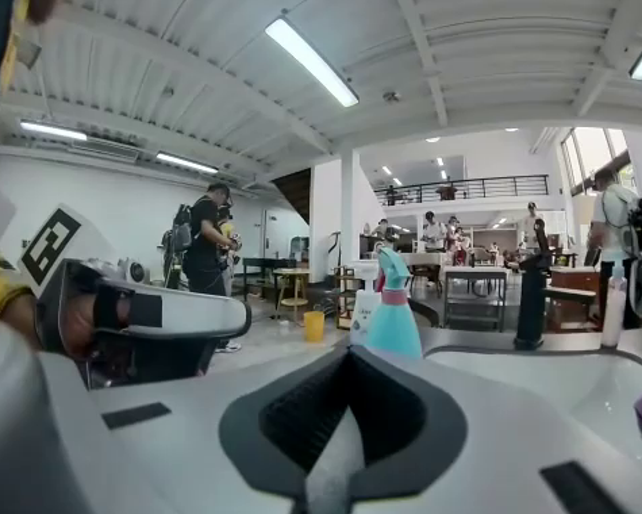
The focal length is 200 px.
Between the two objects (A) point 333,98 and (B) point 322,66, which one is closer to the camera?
(B) point 322,66

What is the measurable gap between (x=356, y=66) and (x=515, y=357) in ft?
8.13

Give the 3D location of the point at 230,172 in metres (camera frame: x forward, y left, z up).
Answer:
(3.993, 1.940, 1.746)

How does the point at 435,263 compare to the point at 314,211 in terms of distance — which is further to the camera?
the point at 314,211

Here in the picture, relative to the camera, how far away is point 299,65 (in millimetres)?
1593

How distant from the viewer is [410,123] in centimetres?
231.0

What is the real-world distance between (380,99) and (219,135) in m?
2.55

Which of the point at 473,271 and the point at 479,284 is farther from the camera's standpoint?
the point at 479,284

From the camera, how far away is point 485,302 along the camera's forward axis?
189.9 centimetres

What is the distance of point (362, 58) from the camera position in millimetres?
1447

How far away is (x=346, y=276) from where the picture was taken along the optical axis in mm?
2470

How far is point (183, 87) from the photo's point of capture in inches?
68.88

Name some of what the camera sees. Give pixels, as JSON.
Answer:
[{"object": "spray bottle", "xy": [392, 322]}]

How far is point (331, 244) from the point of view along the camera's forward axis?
150.29 inches

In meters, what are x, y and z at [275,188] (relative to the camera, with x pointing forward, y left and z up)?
(4.802, 1.138, 1.643)

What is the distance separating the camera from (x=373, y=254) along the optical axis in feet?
10.82

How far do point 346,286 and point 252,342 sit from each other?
1.37 m

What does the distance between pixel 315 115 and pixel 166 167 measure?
3.23 meters
